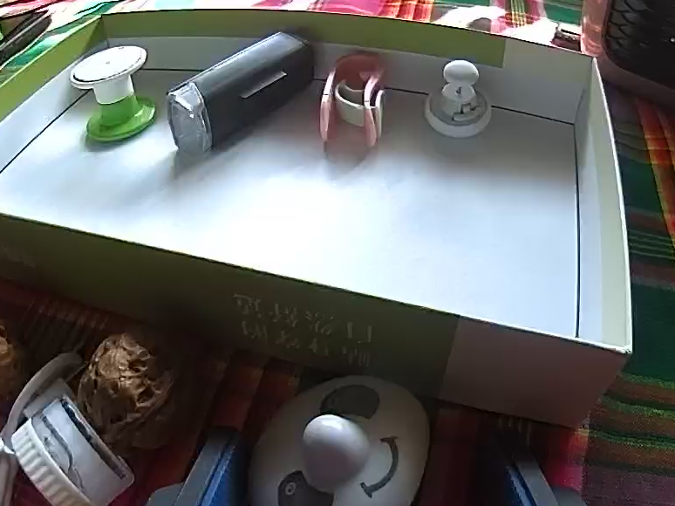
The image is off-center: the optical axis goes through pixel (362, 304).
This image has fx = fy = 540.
- Using the camera axes x right, y down, z forward, what are the x, y, z coordinates of the green-and-white spool in centimeters?
= -10.0, -8.6, 19.0
- pos of the black flashlight relative to cam, x right, y down, z forward, in centimeters
= -4.6, -8.0, 18.7
- pos of the grey knob relative to cam, x right, y down, z forward, in centimeters
= -0.4, 3.1, 9.9
